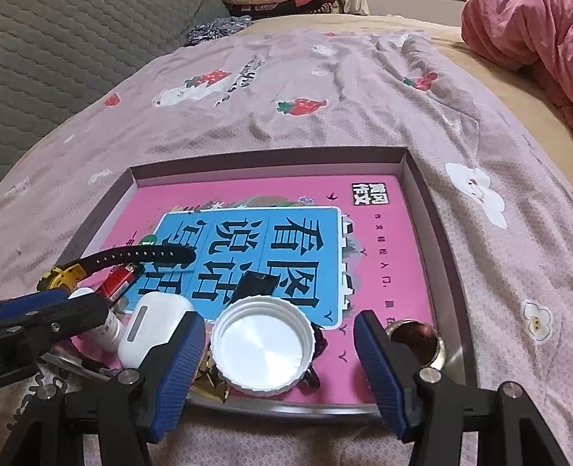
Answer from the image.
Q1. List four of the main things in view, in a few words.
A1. Tray, floral sheet, black gripper fingers, dark braided strap

Q2. Depth of the point at (207,386) from the viewer? No need to be exact.
A2. Around 14 centimeters

Q3. I need to know if the white cap at (263,349) is closer than 24 centimeters to the camera.
A3. Yes

Q4. Report the depth value at the soft bed at (334,93). No need to be exact.
A4. Around 43 centimeters

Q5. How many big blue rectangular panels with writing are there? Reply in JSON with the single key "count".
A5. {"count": 1}

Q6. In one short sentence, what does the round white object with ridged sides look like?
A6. It looks like a ribbed plastic bottle cap.

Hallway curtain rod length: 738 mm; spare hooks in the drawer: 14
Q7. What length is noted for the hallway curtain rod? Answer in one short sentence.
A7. The hallway curtain rod is 738 mm long.

